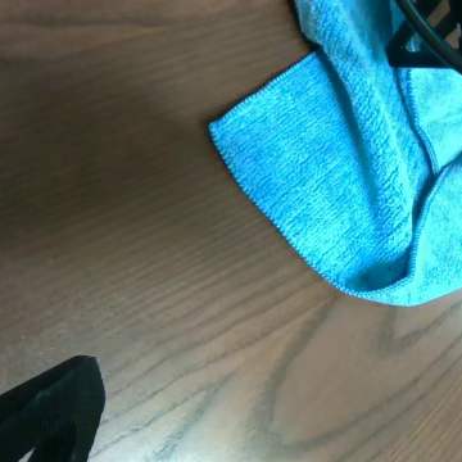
1. Where, right or left, would the cloth at pixel (367, 149) be in a top-bottom flipped copy of the picture?
A: right
B: left
A: right
2. Which way should the cloth at pixel (367, 149) slide to reach the nearer side edge of the photo, right or left?
A: right
B: left
A: right
